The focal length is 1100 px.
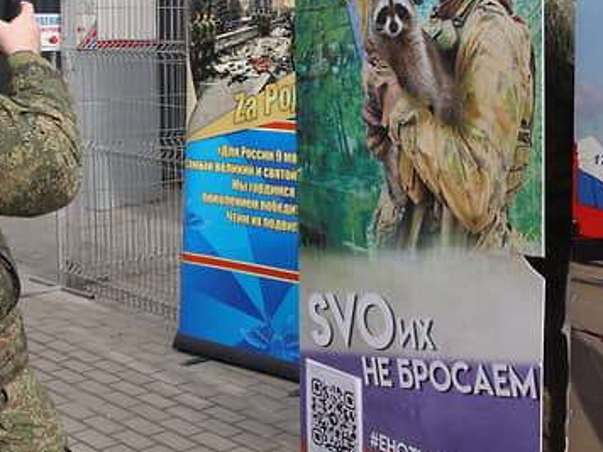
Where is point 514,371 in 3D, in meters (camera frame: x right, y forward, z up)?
(0.69, 3.58, -0.47)

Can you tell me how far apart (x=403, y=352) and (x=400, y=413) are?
230 millimetres

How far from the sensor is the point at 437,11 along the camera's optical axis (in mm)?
3541

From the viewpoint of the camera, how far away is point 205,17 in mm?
5677

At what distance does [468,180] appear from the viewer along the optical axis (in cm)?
357

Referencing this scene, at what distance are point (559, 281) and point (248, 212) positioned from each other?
2168 millimetres

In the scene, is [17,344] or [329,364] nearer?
[17,344]

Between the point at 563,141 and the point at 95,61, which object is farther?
the point at 95,61

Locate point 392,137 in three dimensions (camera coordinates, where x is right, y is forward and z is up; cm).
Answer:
(32, 382, 31)

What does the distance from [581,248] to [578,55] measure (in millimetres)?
582

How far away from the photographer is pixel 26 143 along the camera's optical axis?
2307 millimetres

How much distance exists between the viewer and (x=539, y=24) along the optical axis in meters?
3.28

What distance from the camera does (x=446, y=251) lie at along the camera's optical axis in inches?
146

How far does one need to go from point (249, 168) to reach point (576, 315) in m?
2.58

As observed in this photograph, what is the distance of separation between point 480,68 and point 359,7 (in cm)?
61

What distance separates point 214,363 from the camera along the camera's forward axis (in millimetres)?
6149

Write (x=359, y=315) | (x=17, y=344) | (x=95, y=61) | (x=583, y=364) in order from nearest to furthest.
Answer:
(x=17, y=344), (x=583, y=364), (x=359, y=315), (x=95, y=61)

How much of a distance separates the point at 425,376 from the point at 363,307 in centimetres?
37

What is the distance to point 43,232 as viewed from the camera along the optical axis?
33.3ft

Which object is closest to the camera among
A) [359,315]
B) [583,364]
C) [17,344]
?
[17,344]

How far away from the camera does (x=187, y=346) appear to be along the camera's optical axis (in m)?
6.28

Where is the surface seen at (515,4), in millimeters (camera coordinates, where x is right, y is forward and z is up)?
(663, 3320, 685)

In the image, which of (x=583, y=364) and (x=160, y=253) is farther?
(x=160, y=253)
